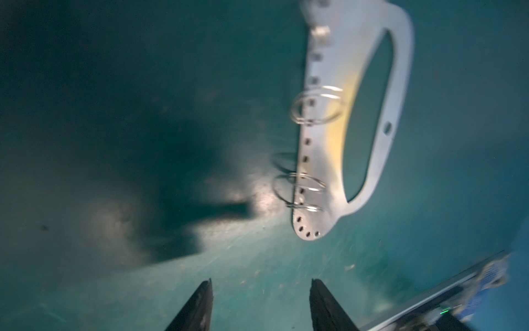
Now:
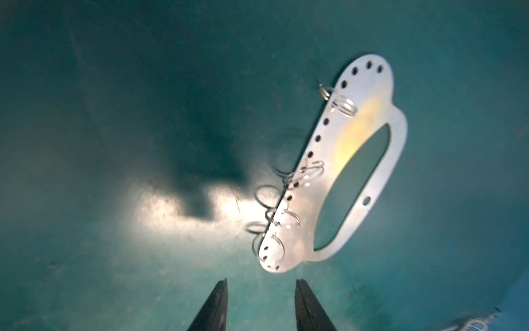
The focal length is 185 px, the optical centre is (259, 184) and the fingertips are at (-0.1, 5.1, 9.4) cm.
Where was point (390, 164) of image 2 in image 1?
[402, 75]
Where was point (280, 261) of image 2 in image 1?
[318, 226]
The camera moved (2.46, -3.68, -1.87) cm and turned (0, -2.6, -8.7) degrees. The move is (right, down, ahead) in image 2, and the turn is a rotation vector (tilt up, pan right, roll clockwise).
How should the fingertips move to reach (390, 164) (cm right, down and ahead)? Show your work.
Same point in image 1: (402, 75)
Lens distortion: small, but non-square pixels can throw off triangulation
Depth by eye: about 14.3 cm
Right of the camera = (x - centre x) * depth / focal length = (390 - 259) * 14.3 / 185 = 10.1 cm
Down from the camera = (y - centre y) * depth / focal length = (164 - 184) * 14.3 / 185 = -1.5 cm
Offset = (right, down, depth) - fingertips = (10.1, -1.5, 14.3) - (-0.1, 5.1, 9.4) = (10.2, -6.6, 4.9) cm
Between the fingers? no
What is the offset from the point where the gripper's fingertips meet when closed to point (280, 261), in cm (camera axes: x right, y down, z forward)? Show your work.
Same point in image 1: (318, 226)
Lens distortion: small, but non-square pixels can throw off triangulation
Depth by eye: about 15.1 cm
Right of the camera: about 1.7 cm
Down from the camera: about 5.8 cm
Offset = (right, down, depth) - fingertips = (1.7, 5.8, 15.1) - (-0.1, 5.1, 9.4) = (1.8, 0.7, 5.7) cm
Between the fingers? no
